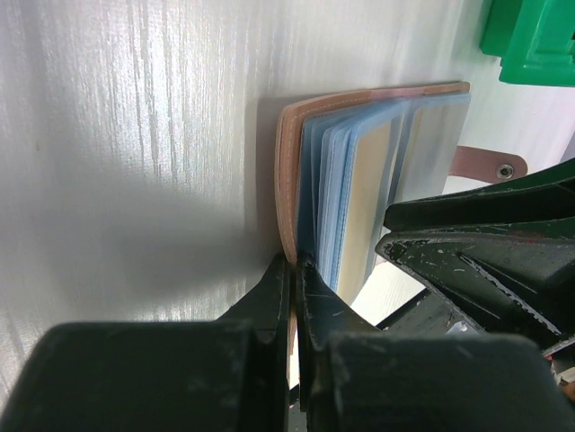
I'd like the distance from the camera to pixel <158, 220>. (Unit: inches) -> About 4.0 inches from the camera.
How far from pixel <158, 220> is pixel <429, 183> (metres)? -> About 0.174 metres.
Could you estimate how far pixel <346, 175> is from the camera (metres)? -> Pixel <346, 175> sits about 0.126 metres away.
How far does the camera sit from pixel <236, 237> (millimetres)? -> Maybe 127 millimetres.
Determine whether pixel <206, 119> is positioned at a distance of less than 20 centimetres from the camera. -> yes
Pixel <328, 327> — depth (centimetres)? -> Roughly 7.4 centimetres from the viewpoint.
